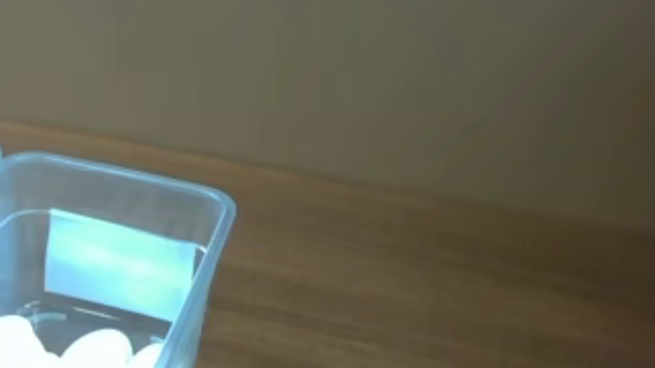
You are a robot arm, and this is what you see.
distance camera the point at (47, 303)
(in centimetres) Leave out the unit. 38.7
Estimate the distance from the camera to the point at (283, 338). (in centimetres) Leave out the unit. 40.9
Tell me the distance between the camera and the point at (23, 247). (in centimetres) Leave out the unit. 37.1
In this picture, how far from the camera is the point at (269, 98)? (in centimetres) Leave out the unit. 61.0
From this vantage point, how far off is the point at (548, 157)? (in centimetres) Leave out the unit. 62.9
